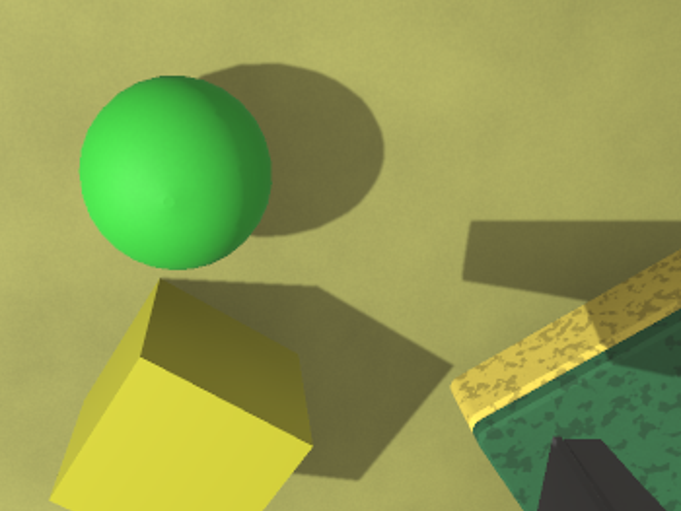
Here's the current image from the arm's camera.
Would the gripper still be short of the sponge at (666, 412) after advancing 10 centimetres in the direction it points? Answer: Nope.
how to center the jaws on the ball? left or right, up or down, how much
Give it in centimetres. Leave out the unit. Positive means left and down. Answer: +1.3, -2.3
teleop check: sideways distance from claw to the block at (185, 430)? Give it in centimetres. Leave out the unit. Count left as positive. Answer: +1.3
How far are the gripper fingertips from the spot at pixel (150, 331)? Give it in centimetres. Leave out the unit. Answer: 7.2
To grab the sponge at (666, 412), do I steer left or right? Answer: right
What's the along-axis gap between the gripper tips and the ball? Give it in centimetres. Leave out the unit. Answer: 5.9
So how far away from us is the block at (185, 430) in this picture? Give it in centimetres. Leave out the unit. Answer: 15.7
